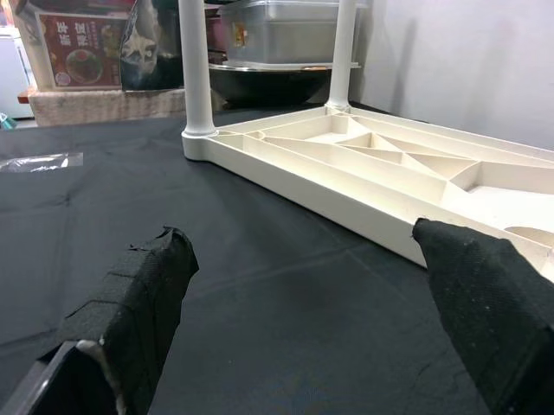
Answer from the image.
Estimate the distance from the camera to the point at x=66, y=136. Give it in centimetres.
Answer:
60.7
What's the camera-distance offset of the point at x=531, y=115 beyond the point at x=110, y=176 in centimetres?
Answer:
11.5
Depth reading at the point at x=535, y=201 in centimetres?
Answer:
40.9
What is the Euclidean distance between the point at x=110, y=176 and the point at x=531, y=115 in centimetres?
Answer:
64.8
